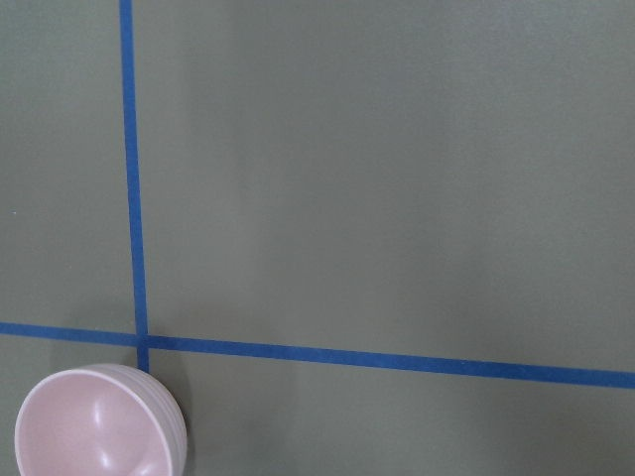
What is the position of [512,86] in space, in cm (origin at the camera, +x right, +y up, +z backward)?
(11.4, 8.8, -26.8)

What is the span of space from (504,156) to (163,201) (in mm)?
231

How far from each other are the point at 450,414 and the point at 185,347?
190mm

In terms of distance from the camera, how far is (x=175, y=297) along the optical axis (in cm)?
33.4

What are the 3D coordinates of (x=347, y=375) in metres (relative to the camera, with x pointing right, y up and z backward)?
(0.020, -0.093, -0.308)

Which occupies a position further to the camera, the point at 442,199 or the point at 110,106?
the point at 110,106

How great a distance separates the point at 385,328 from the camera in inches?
11.76

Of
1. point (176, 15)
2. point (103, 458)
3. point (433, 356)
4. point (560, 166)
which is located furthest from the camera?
point (103, 458)

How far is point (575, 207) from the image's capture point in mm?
265

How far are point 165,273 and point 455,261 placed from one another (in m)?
0.20

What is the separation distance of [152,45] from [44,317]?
8.99 inches

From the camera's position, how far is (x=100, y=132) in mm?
337

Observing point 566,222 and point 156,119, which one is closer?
point 566,222

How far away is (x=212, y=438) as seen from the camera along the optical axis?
1.106ft

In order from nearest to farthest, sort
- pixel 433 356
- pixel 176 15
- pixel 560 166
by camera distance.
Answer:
pixel 560 166, pixel 433 356, pixel 176 15

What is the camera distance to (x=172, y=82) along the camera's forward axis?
1.050 ft

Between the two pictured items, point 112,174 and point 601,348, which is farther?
point 112,174

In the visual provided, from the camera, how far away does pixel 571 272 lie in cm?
26.9

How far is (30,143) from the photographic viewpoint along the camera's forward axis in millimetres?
353

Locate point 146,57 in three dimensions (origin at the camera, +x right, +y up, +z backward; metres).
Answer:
(-0.121, 0.127, -0.323)

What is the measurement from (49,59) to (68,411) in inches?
10.25

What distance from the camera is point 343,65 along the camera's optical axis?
0.953 ft
